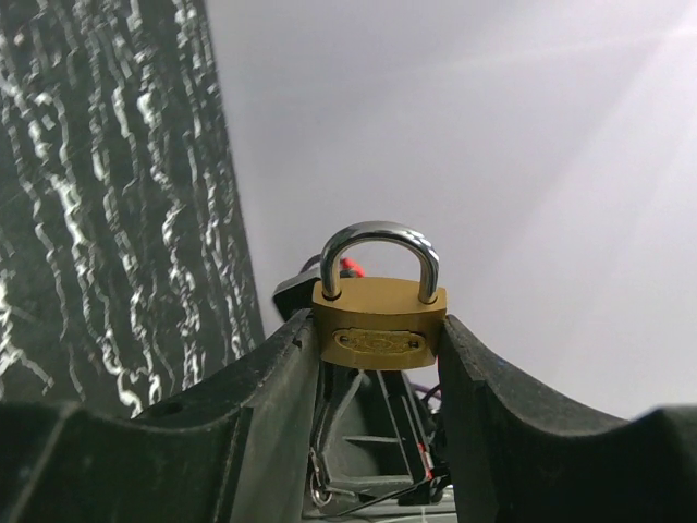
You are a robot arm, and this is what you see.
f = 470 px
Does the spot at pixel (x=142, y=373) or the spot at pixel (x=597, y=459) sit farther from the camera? It's the spot at pixel (x=142, y=373).
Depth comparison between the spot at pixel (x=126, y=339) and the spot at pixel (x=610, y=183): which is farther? My answer is the spot at pixel (x=610, y=183).
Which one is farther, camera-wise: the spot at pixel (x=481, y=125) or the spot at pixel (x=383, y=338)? The spot at pixel (x=481, y=125) is farther.
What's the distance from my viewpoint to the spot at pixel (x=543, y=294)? The depth is 78.2 cm.
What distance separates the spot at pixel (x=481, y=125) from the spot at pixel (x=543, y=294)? About 30.3 cm, straight-line.
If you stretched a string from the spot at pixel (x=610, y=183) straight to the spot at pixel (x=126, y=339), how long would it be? That's roughly 71.4 cm.
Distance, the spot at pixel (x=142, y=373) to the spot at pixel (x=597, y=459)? Estimated: 54.8 cm.
